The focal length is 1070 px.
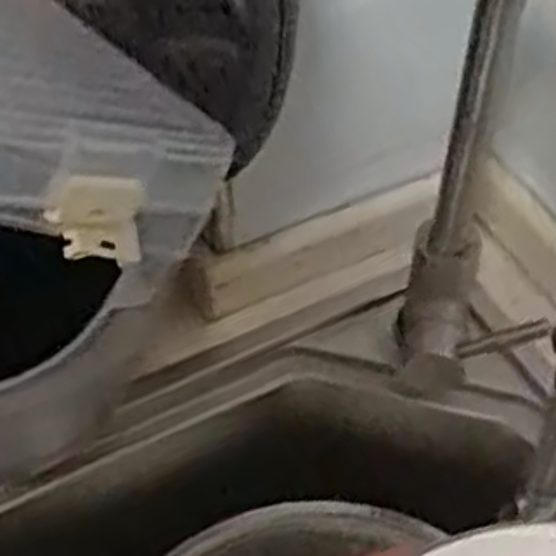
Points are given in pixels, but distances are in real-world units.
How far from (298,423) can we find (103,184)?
0.292 m

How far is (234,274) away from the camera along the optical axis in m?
0.709

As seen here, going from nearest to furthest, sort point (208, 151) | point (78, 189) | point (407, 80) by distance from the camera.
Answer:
point (78, 189) < point (208, 151) < point (407, 80)

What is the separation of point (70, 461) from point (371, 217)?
258 mm

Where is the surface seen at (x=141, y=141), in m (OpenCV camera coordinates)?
(-0.060, -0.060, 0.487)

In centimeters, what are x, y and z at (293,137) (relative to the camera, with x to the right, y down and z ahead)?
(1.0, -8.6, 66.6)

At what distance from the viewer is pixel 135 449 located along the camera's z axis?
0.679 meters

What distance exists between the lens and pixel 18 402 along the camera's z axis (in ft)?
1.809

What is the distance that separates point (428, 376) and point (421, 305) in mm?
44

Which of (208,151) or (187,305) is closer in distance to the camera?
(208,151)

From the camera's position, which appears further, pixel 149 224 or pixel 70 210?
pixel 149 224

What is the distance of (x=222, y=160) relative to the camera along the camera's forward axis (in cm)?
53.0

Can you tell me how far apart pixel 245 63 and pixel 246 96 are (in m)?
0.016

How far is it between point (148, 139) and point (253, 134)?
0.214 ft

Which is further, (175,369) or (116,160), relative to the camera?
(175,369)

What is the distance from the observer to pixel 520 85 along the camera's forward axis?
71.7 cm

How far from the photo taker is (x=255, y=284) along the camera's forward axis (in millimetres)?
724

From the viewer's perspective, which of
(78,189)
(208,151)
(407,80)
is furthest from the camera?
(407,80)

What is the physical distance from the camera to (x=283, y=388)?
2.309ft

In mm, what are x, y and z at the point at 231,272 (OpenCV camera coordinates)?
(-30, -3, 707)

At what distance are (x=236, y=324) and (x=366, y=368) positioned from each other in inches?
3.71

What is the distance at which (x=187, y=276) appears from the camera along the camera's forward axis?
66.8 cm

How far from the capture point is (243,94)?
52.9cm
